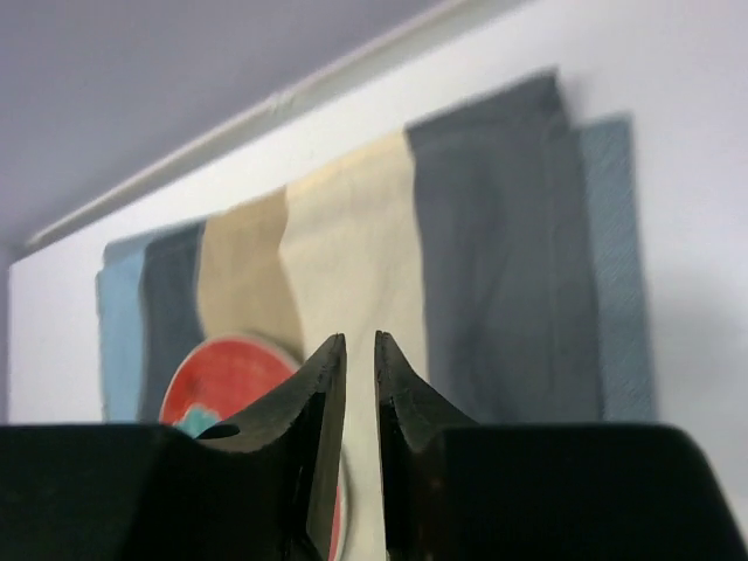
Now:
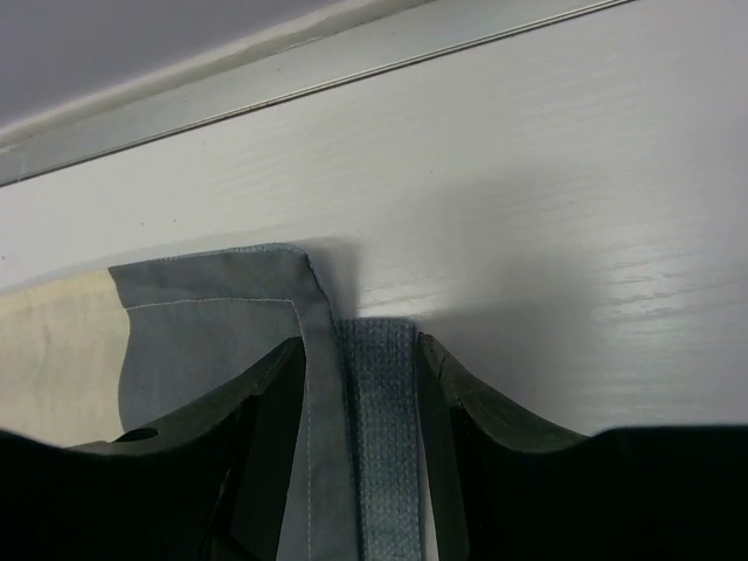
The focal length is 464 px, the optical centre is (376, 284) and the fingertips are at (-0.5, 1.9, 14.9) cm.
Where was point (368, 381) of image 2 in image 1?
[596, 185]
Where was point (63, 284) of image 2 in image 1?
[366, 148]
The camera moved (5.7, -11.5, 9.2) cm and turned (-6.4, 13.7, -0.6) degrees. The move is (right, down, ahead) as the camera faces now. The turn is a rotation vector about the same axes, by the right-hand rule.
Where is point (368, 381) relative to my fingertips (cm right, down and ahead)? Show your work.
Same point in image 1: (596, 185)
Lens distortion: small
With the camera's turn undone = (596, 185) rotated by (6.4, -13.7, 0.6) degrees = (477, 141)
Parallax in y = 141 - 381 = -240 px
Pixels from centre = 141 - 284 = -143 px
Depth = (focal length · move down - pixels from centre · move ahead) / parallax = (464 · (-11.5) - (-143) · 9.2) / (-240) = (-5336 - (-1315.6)) / (-240) = -4020.4 / (-240) = 16.8 cm
Right of the camera = (x - centre x) · depth / focal length = (368 - 376) · 16.8 / 464 = -0.3 cm
Down from the camera = (y - centre y) · depth / focal length = (381 - 284) · 16.8 / 464 = 3.5 cm
Offset = (right, down, depth) - fingertips = (-0.3, 3.5, 16.8) - (-0.5, 1.9, 14.9) = (0.2, 1.6, 1.9) cm
Between the fingers? no
